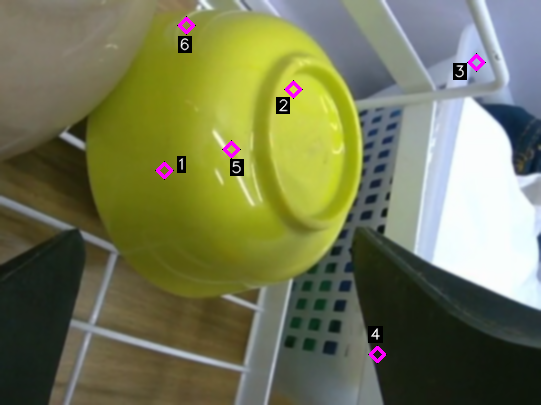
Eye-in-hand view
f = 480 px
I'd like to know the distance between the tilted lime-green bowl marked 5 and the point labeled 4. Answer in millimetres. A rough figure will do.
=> 67 mm
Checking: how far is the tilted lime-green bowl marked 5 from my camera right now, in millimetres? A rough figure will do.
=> 137 mm
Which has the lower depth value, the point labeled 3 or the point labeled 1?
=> The point labeled 1
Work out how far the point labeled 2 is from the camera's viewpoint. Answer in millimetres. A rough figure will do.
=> 155 mm
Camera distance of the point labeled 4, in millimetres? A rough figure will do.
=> 126 mm
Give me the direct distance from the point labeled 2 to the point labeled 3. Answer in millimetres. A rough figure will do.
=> 189 mm
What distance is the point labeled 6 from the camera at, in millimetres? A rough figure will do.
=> 149 mm
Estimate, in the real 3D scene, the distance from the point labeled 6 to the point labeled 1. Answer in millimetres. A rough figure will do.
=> 49 mm
